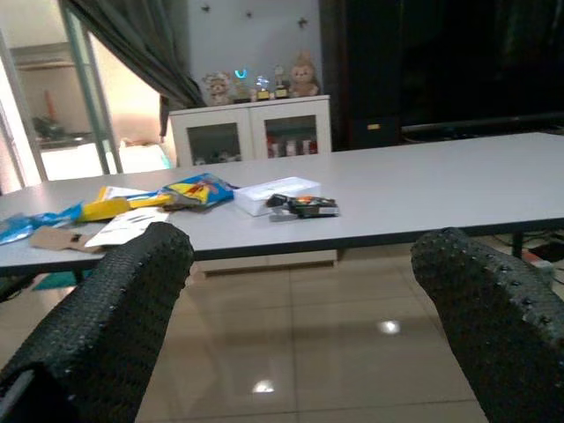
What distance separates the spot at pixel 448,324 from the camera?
~0.087 metres

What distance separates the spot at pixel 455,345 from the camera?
~0.085 metres

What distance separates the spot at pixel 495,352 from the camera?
~0.070 metres

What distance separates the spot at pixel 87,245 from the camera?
~0.513 metres

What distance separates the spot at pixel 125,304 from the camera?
~0.065 metres

